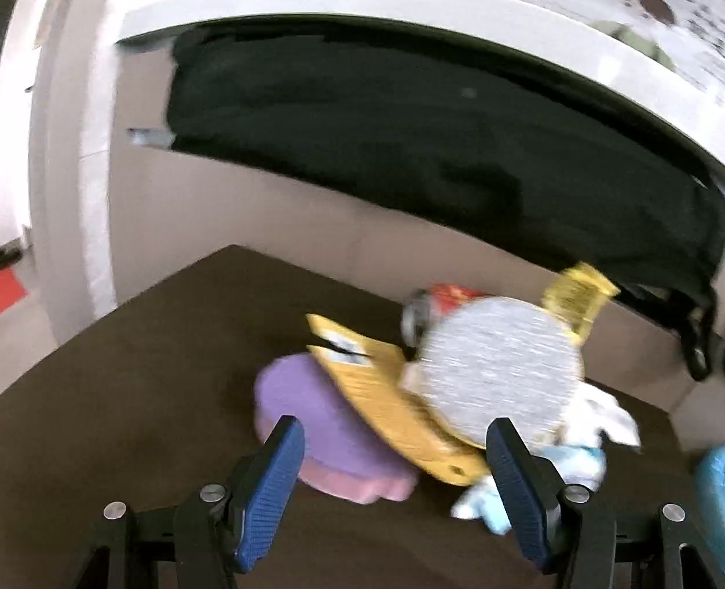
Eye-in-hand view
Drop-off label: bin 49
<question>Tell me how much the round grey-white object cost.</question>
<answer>I can't tell its price from the photo.</answer>
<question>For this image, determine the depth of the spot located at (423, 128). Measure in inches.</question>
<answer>It's roughly 11.5 inches from the lens.</answer>
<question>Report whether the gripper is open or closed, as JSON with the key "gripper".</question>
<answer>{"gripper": "open"}</answer>
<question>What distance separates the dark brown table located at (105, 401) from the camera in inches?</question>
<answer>It's 7.4 inches away.</answer>
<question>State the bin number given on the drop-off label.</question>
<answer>Bin 49</answer>
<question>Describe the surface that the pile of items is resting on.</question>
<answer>The items are on a flat, dark brown surface.</answer>
